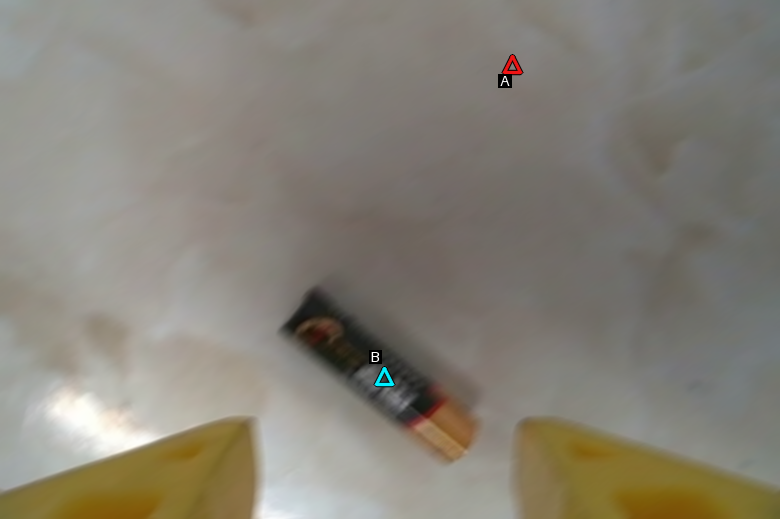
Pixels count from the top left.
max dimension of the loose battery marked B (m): 0.043
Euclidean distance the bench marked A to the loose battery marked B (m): 0.065
